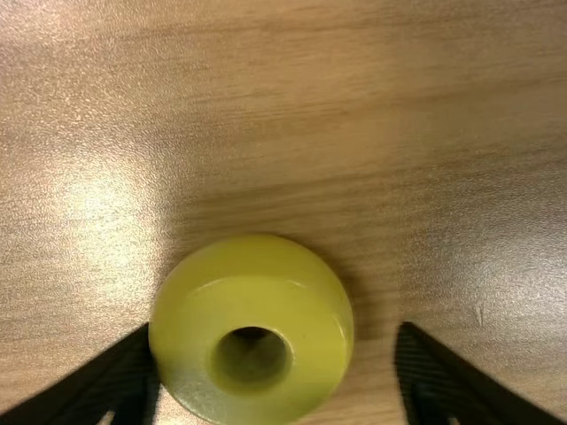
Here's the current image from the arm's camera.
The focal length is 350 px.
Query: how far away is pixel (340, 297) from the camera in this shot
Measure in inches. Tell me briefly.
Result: It's about 3.2 inches away.
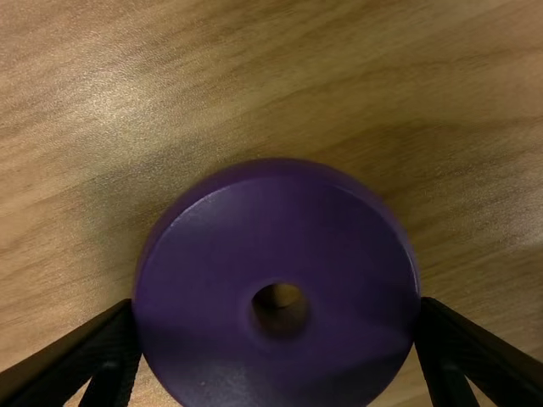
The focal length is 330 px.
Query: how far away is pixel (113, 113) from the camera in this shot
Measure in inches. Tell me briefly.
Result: It's about 3.5 inches away.
